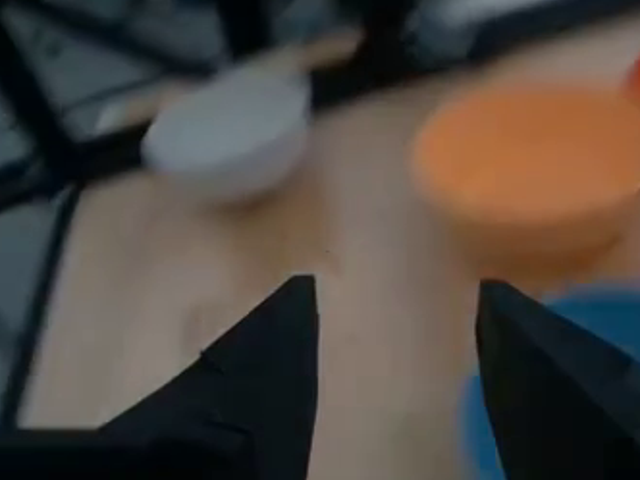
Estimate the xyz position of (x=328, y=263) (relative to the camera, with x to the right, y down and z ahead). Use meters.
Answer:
(0.007, 0.017, 0.488)

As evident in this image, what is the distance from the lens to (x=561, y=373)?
7.0 centimetres

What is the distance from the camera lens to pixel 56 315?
52.5cm

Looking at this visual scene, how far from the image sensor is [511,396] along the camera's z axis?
8.6 centimetres

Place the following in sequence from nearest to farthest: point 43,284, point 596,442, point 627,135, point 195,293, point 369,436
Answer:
point 596,442 → point 369,436 → point 627,135 → point 195,293 → point 43,284

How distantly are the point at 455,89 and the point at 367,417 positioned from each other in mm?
382

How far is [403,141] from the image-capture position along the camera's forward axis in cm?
58.7

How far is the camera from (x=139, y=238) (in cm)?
57.9

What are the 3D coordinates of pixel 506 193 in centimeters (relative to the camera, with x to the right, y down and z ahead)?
(14.7, -3.7, 49.2)

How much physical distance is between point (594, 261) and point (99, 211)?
461mm

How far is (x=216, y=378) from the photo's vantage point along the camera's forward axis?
0.07 meters

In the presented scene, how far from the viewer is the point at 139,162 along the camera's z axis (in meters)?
0.68

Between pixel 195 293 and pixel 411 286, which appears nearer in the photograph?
pixel 411 286

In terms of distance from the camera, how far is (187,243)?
552mm

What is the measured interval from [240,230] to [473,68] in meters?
0.31

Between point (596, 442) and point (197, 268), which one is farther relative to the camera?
point (197, 268)

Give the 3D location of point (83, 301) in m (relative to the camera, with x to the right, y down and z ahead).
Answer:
(-0.197, 0.051, 0.529)

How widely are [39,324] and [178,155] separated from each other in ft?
0.59

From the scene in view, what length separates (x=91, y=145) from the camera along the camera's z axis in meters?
0.70

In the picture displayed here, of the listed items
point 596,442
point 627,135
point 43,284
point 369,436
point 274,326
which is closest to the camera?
point 596,442

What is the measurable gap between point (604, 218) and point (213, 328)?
0.912 ft

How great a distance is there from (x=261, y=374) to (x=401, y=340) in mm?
350

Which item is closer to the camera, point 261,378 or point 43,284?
point 261,378
